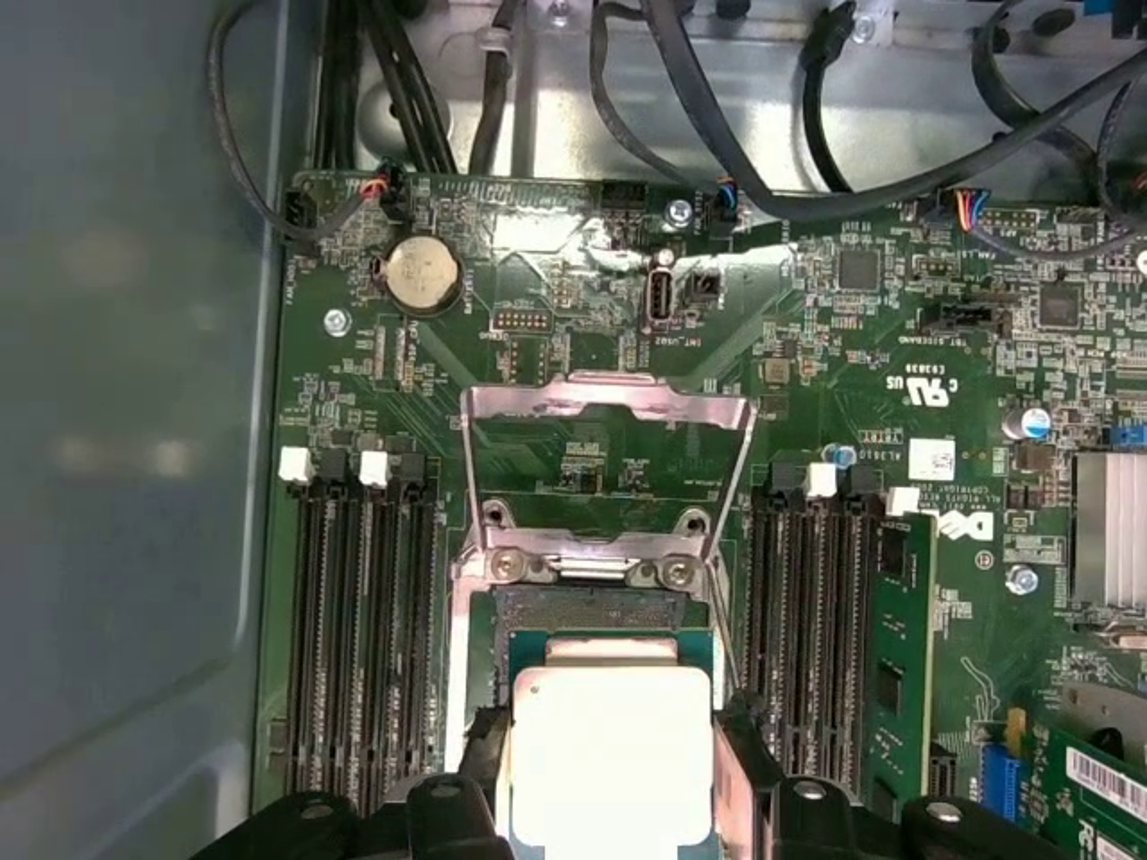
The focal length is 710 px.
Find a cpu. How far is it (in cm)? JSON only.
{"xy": [606, 753], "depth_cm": 14.8}
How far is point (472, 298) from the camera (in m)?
0.20
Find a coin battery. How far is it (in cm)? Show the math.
Position in the image: (423, 271)
Edge pixels: (395, 246), (450, 302)
Size in pixels = √((450 − 395)² + (302 − 246)²) = 78 px
True size ≈ 2.2 cm
Depth = focal length × true size / size in pixels = 710 × 2.2 / 78 = 20.0 cm
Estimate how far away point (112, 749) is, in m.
0.14
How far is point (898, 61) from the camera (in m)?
0.22
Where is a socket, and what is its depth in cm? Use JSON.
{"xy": [592, 613], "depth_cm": 19.2}
